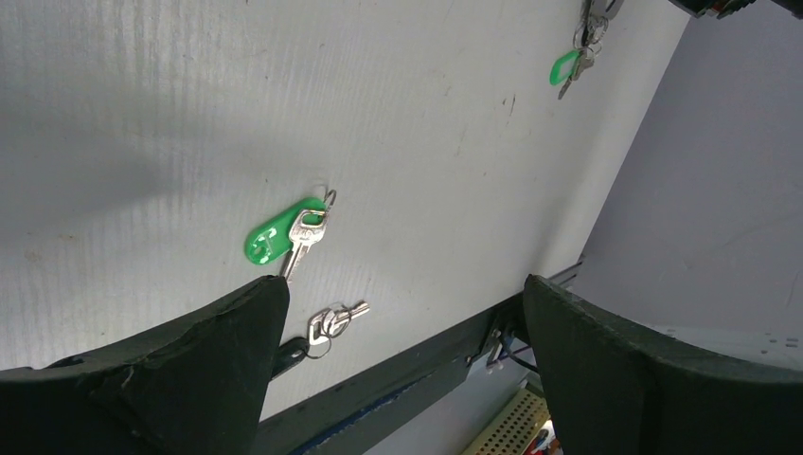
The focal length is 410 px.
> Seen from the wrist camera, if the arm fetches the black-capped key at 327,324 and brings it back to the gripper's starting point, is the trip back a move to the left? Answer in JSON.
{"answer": "no"}
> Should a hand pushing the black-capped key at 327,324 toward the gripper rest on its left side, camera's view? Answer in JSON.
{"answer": "yes"}
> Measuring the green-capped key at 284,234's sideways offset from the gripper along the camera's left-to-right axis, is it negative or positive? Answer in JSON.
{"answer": "negative"}
